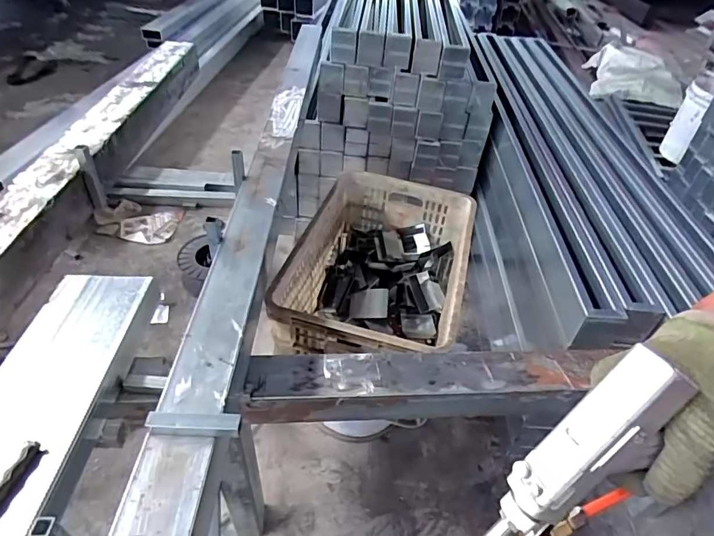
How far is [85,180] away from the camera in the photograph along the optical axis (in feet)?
3.077

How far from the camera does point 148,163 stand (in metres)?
2.218

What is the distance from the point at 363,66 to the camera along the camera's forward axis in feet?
4.730

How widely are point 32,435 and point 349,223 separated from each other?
2.808 ft

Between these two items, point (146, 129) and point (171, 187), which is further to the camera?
point (171, 187)

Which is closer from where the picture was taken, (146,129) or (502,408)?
(502,408)

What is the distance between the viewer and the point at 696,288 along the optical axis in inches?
71.99

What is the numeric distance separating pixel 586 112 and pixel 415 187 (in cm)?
138.6

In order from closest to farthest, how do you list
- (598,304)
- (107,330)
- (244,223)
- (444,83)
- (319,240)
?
1. (107,330)
2. (244,223)
3. (319,240)
4. (444,83)
5. (598,304)

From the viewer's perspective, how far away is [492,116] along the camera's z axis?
4.934 feet

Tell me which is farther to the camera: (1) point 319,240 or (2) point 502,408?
(1) point 319,240

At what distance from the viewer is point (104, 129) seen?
3.466ft

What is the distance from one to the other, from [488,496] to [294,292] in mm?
813

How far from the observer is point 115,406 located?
0.683 metres

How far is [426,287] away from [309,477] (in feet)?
1.985

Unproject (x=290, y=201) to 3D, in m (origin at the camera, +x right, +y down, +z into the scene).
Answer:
(-0.248, -0.250, 1.730)

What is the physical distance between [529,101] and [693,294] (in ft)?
3.422

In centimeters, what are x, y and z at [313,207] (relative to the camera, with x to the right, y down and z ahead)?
(-16.8, -23.5, 179.2)

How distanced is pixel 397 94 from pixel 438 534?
1.289 metres

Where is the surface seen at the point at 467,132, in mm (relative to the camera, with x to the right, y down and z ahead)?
(371, -452, 1521)

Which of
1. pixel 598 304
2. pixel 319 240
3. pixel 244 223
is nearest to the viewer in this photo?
pixel 244 223

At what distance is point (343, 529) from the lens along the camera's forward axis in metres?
1.150

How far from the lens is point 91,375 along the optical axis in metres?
0.655
